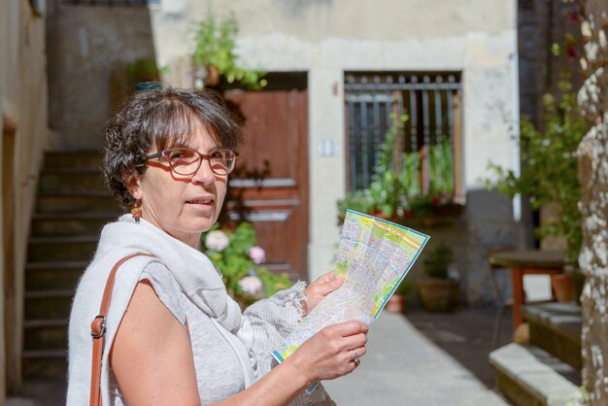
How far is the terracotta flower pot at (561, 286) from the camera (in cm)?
565.6
